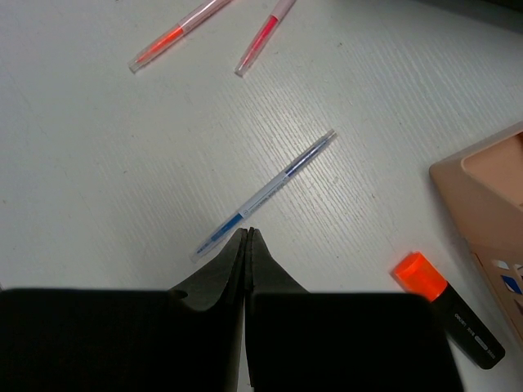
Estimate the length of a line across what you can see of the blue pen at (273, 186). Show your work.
Real size ≈ 15.3 cm
Edges: (192, 258), (334, 132)
Size in the image = √((334 − 192)² + (258 − 132)²) = 190 px
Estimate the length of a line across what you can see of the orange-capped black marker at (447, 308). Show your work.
Real size ≈ 10.5 cm
Edges: (402, 259), (498, 362)
Size in the image = √((498 − 402)² + (362 − 259)²) = 141 px
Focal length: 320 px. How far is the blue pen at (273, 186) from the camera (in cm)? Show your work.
Distance from the camera = focal length × real size ÷ size in the image = 320 × 15.3 ÷ 190 = 25.8 cm
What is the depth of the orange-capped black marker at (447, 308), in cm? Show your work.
Distance from the camera = focal length × real size ÷ size in the image = 320 × 10.5 ÷ 141 = 23.8 cm
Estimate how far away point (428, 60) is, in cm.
26.3
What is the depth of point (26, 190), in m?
0.260
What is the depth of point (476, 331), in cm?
24.3
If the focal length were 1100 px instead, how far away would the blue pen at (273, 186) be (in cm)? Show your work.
Distance from the camera = focal length × real size ÷ size in the image = 1100 × 15.3 ÷ 190 = 88.6 cm
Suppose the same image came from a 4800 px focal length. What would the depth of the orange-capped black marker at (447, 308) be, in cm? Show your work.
Distance from the camera = focal length × real size ÷ size in the image = 4800 × 10.5 ÷ 141 = 357.4 cm
